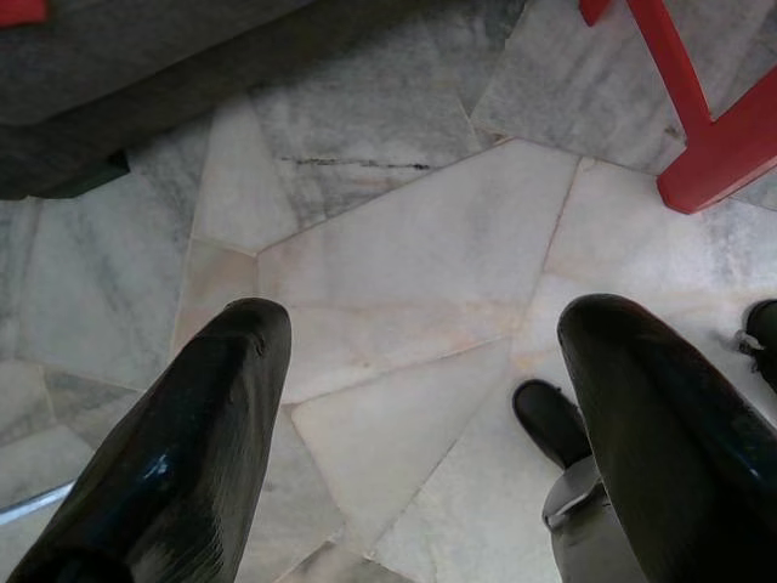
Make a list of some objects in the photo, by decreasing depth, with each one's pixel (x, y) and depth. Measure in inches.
- black shoe: [550, 419]; 24.5 in
- red chair: [721, 156]; 20.2 in

